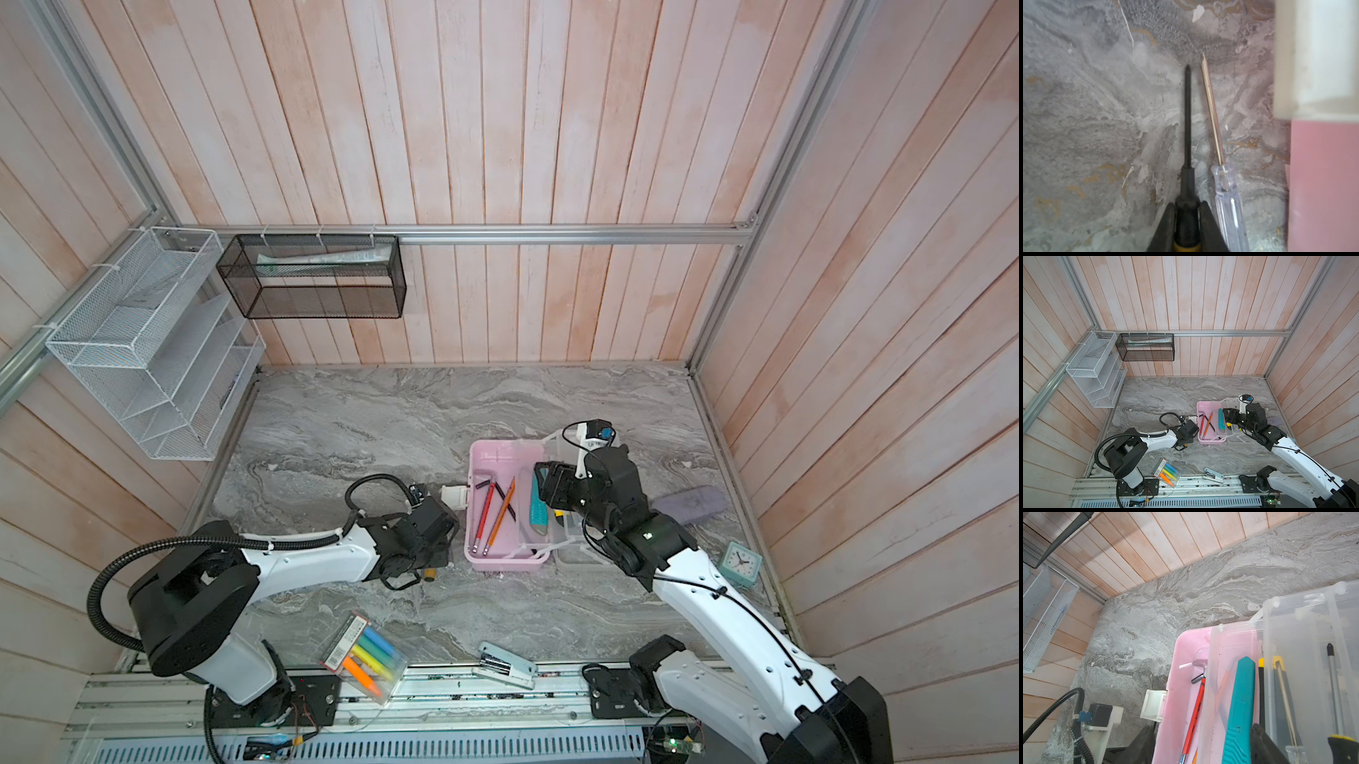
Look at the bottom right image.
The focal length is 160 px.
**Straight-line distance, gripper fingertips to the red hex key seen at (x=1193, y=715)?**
220 mm

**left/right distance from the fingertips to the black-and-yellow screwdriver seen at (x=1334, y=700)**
Right 114 mm

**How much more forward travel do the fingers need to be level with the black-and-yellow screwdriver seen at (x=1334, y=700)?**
37 mm

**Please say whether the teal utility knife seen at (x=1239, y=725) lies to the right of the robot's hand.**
Yes

